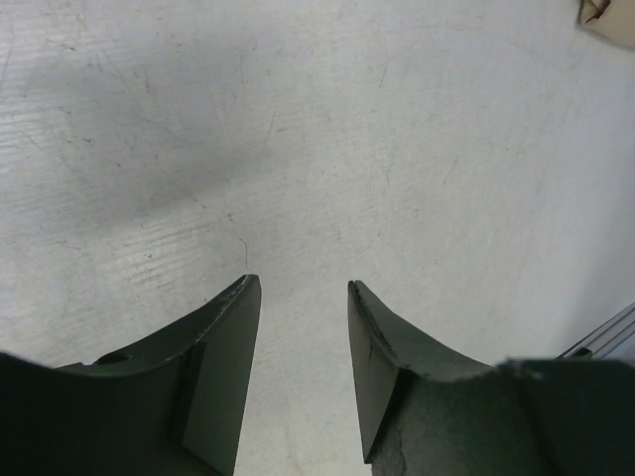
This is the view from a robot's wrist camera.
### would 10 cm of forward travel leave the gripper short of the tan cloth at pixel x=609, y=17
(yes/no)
yes

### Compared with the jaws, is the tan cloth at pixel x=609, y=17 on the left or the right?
right

